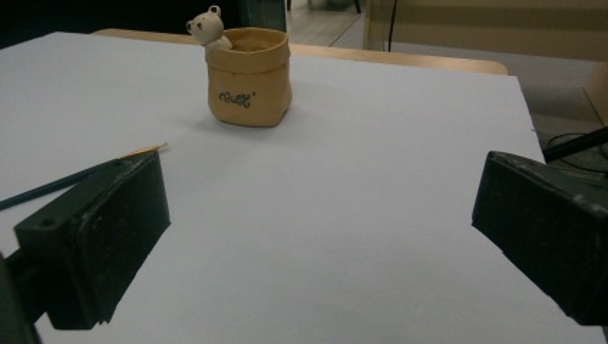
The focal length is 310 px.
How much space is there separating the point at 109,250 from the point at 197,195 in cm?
17.8

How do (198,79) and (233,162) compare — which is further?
(198,79)

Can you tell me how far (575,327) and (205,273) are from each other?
198mm

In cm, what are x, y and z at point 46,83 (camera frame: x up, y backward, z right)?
(12.1, -42.6, -35.4)

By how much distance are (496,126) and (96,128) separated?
0.396m

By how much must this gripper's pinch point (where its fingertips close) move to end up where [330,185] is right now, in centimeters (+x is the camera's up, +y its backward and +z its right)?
(-0.4, -12.5, 1.2)

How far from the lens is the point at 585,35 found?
1.159 m

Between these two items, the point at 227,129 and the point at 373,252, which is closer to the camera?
the point at 373,252

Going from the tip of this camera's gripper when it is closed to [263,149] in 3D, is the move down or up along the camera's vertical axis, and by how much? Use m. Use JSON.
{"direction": "up", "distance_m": 0.026}

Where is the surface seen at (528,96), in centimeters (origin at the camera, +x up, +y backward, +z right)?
(40.0, -165.1, 120.2)

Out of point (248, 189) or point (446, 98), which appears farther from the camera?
point (446, 98)

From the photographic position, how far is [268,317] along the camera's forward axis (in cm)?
16.6

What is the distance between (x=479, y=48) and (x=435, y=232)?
143.6 centimetres

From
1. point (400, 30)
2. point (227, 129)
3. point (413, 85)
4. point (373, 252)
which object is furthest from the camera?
point (400, 30)

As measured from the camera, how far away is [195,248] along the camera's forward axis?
20.3cm

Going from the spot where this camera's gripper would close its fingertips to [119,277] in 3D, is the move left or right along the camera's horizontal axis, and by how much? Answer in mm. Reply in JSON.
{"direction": "left", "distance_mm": 49}

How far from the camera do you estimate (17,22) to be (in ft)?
3.508

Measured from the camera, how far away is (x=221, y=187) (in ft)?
0.801

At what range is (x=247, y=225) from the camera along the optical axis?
215mm

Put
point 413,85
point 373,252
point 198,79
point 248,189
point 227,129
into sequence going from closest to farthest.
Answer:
point 373,252 → point 248,189 → point 227,129 → point 413,85 → point 198,79

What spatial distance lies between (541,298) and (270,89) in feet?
0.799

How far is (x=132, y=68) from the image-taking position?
0.452 metres

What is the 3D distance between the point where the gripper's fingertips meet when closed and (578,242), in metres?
0.069

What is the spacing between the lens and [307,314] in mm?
166

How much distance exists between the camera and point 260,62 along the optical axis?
26.7 cm

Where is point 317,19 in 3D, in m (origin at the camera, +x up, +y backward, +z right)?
(1.444, -2.946, 0.136)

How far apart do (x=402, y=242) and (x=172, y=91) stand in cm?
32.7
